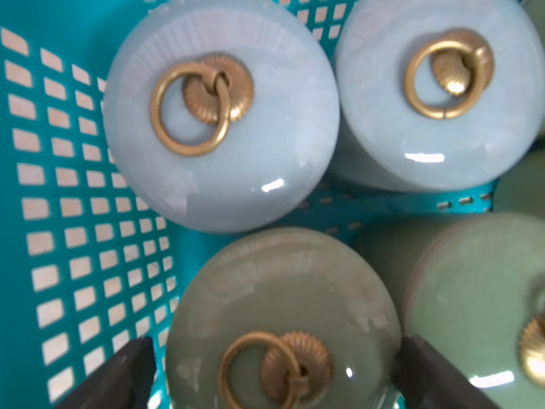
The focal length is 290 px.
**Question:** To protect a centred gripper from the paler green neighbour @ (513, 328), on which side should a bumper pad go, left or right?
Options: left | right
**Answer:** right

**Question:** Which side of the dark green canister @ (280, 337) needs a block so the paler green neighbour @ (513, 328) can't slide sideways into it, left or right, from the camera's view?
Options: right | left
**Answer:** right

